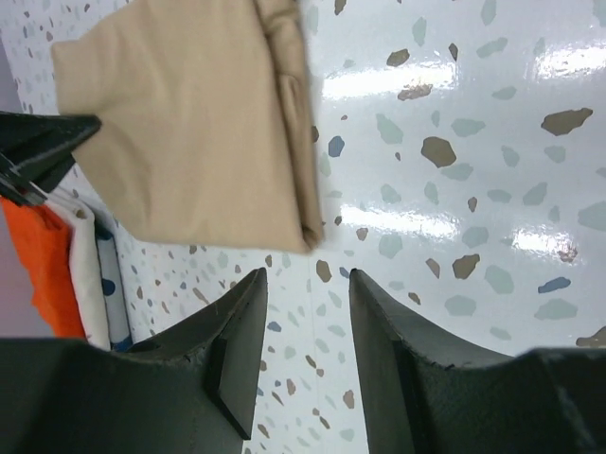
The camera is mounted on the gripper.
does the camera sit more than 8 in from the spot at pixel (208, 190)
yes

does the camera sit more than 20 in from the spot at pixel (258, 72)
no

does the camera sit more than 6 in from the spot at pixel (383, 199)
yes

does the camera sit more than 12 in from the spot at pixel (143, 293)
yes

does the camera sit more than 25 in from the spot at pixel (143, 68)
no

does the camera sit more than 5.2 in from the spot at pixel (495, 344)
yes

